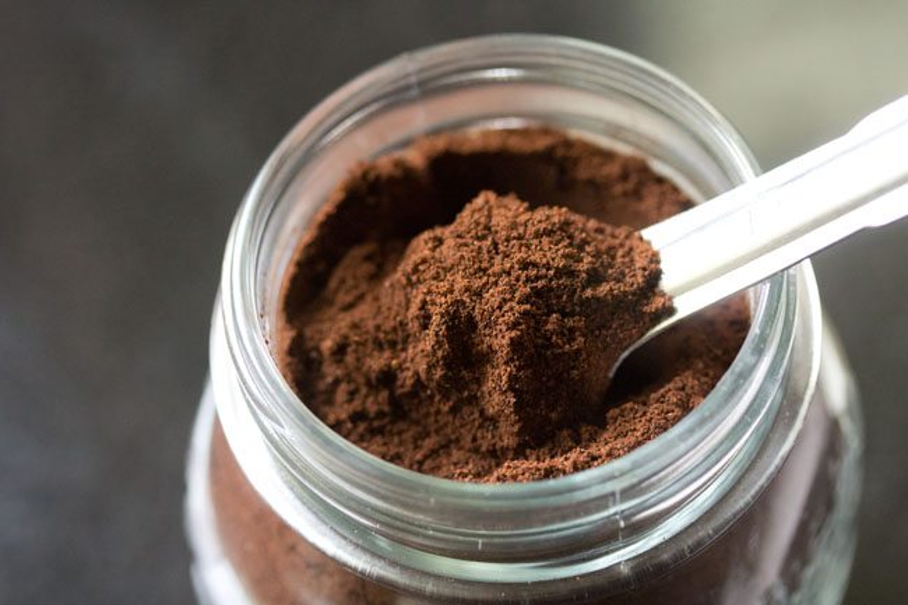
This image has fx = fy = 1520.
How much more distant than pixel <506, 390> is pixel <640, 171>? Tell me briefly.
I'd say 2.9 cm.

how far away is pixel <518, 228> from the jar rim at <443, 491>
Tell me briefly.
Estimated: 3.6 cm.

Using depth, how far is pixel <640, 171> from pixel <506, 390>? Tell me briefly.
My estimate is 4.5 cm.

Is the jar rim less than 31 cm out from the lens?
yes

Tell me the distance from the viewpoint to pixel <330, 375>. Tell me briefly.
The depth is 19.8 cm.

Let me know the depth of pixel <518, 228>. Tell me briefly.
18.9 cm, roughly.

